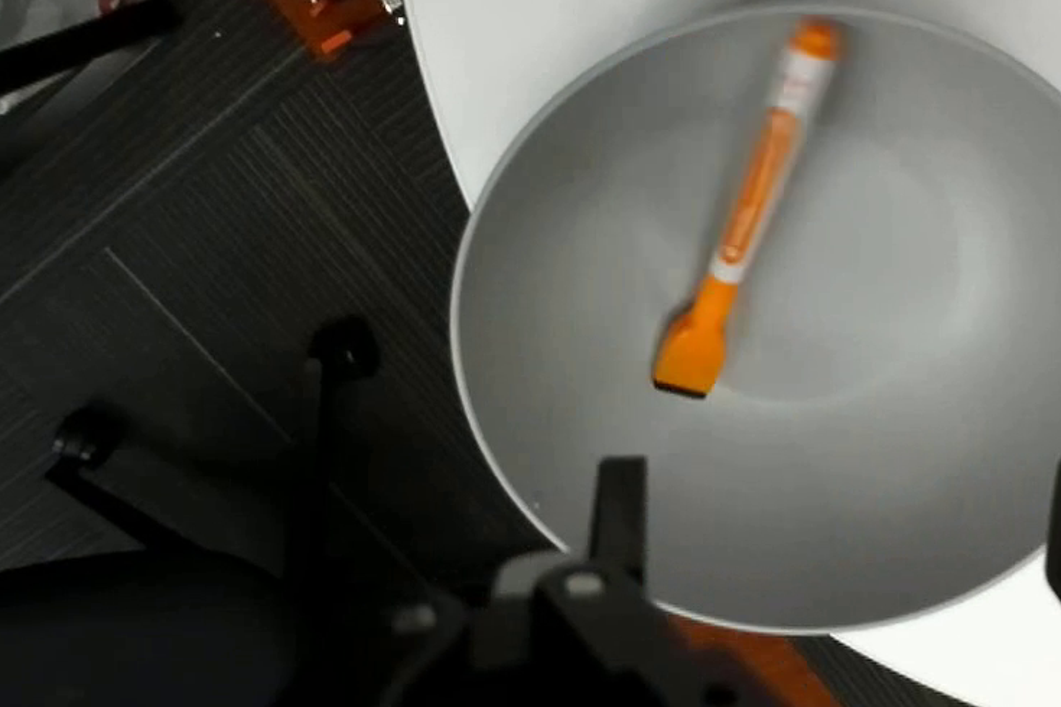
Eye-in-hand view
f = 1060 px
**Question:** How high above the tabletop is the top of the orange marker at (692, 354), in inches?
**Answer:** 0.9 inches

